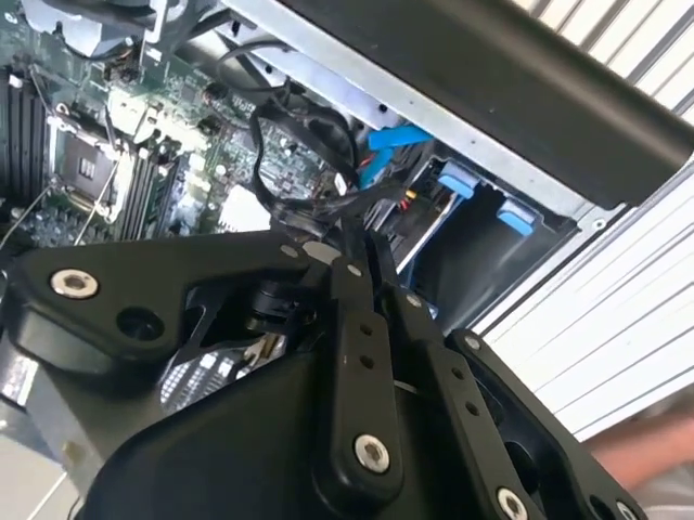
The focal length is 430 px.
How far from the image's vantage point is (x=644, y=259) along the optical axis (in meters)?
0.35

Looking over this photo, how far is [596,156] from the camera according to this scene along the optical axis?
156mm

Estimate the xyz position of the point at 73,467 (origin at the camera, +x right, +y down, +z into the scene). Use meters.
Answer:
(-0.041, 0.032, 0.064)

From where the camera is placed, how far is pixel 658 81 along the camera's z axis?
279 millimetres

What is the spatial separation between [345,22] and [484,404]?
132 millimetres

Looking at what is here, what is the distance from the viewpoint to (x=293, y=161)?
34.9cm

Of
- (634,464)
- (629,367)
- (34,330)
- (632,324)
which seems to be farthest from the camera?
(634,464)

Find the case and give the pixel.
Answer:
(291, 199)

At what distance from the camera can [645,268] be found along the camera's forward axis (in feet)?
1.16

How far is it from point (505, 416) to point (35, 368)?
3.76 inches

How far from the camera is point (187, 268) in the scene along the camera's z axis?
0.09 metres

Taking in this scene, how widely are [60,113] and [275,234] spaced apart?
360mm

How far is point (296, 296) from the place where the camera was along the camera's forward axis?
110mm

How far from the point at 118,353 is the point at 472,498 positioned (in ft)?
0.19

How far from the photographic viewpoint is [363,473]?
6.1cm

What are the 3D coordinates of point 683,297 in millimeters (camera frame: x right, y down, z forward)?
(287, 33, 360)

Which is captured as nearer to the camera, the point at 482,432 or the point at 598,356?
the point at 482,432

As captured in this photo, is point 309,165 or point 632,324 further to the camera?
point 632,324
